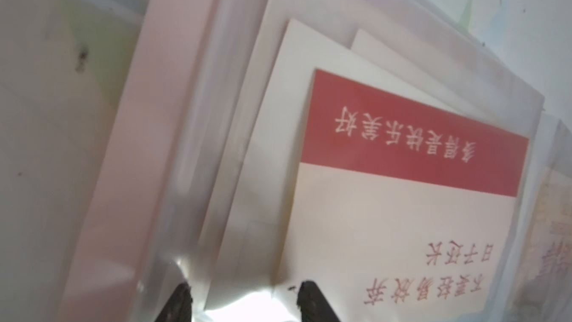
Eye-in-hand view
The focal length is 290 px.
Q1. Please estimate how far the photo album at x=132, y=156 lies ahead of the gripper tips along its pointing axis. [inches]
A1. Approx. 0.4 inches.

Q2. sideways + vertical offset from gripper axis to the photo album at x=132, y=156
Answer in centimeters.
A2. It's 3.4 centimeters left and 4.6 centimeters up.

